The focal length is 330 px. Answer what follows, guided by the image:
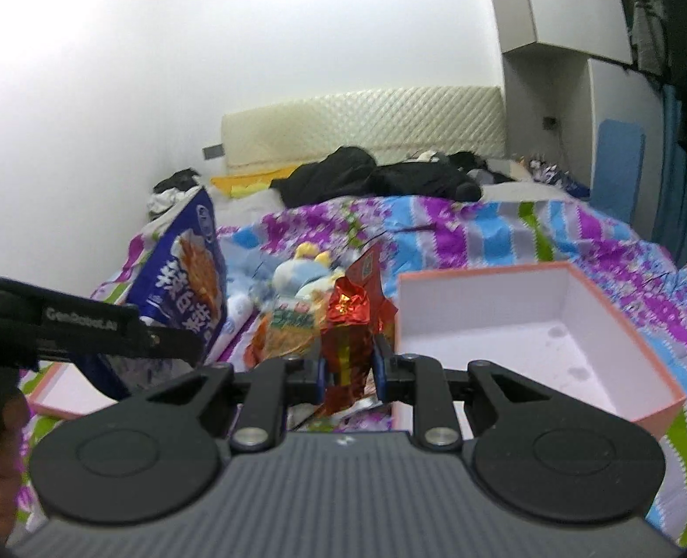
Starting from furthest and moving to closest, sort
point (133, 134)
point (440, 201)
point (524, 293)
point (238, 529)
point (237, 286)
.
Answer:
point (133, 134) → point (440, 201) → point (237, 286) → point (524, 293) → point (238, 529)

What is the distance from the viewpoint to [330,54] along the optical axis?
1.71 metres

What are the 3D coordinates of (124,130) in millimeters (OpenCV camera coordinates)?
(-1337, -884, 1497)

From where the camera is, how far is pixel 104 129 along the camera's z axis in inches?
51.72

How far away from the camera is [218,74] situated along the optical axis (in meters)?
1.79

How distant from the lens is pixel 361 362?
12.8 centimetres

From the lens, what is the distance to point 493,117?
1712 mm

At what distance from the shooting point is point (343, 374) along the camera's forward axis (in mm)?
128

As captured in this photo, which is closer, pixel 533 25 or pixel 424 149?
pixel 533 25

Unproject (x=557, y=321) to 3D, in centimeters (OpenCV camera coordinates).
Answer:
(39.1, 8.3, 50.1)

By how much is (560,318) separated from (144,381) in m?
0.62

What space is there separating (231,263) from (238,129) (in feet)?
5.28

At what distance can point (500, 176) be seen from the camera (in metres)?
1.35

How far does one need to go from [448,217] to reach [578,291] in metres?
0.41

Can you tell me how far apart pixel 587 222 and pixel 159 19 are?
288.0 centimetres

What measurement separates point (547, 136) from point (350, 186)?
1667 millimetres

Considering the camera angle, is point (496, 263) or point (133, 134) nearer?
point (496, 263)

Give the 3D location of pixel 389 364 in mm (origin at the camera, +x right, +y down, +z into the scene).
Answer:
(15, 28, 106)

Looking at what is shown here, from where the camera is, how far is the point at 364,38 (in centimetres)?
163.9

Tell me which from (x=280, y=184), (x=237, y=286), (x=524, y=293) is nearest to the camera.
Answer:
(x=524, y=293)

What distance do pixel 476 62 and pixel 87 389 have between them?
2.40 meters

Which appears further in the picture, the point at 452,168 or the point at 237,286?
the point at 452,168

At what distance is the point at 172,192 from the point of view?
5.882ft
